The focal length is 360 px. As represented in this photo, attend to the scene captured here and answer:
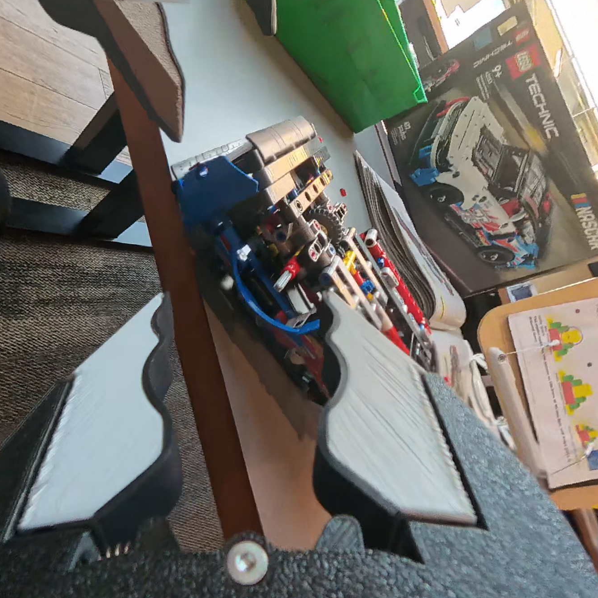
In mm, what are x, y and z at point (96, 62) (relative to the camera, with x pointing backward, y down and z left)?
(-1101, -720, 631)

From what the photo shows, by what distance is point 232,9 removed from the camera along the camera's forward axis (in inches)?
14.31

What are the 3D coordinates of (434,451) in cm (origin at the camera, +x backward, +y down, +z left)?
(-7.5, 3.1, -2.7)

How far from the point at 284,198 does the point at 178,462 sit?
145 mm

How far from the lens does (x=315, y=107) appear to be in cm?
48.2

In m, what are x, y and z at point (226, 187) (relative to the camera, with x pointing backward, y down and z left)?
(-0.168, -0.050, 0.035)

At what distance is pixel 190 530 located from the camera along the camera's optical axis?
84.0 cm

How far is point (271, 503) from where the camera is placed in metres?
0.193

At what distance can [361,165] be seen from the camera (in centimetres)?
55.0

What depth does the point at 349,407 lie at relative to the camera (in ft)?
0.274

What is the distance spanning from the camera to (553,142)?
0.681 meters

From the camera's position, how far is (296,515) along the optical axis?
20.7 cm

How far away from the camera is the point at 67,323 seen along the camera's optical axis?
0.760 metres

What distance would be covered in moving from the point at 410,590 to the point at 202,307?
0.173 meters
